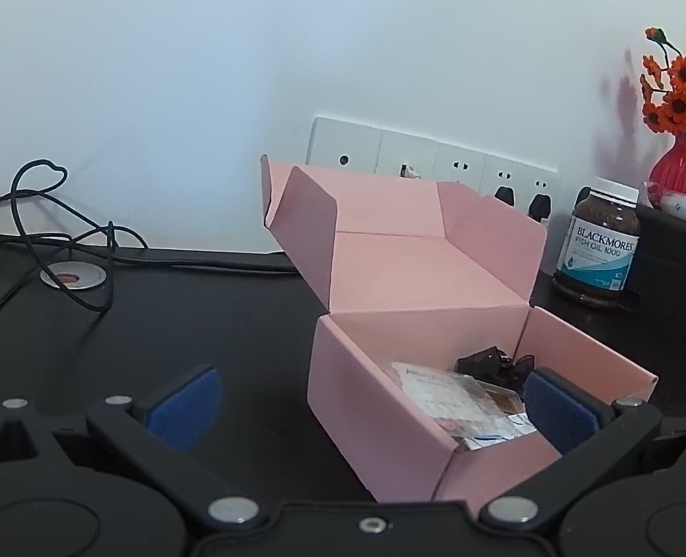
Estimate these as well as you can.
- Let me know the depth of the spot at pixel (214, 334). A rough figure will do. Reply in plain English.
- Roughly 33 centimeters from the viewpoint.
- How far away from the viewer does the spot at pixel (231, 357) sit? A rough figure will do. Reply in plain English.
- The camera is 30 centimeters from the spot at pixel (231, 357).
- Is the spot at pixel (596, 345) or the spot at pixel (159, 23) the nearer one? Reply in plain English.
- The spot at pixel (596, 345) is nearer the lens.
- From the camera, how far is the spot at pixel (669, 450)? A rough figure will do. Reply in plain English.
- Close to 8 centimeters.
- What is the distance between the camera and the spot at pixel (413, 271)? A rough figure will do. Reply in plain English.
- I'd say 33 centimeters.
- Tell me how far into the scene the spot at pixel (0, 243) sits, measured from the camera. A rough figure will do. Reply in plain English.
- That's 37 centimeters.
- What distance separates the spot at pixel (231, 357) from the spot at pixel (214, 334)? A rough figure will do. Reply in plain English.
- ~3 centimeters
- Between the spot at pixel (413, 271) and the spot at pixel (0, 243), what's the distance? A rough figure will do. Reply in plain English.
- ~38 centimeters
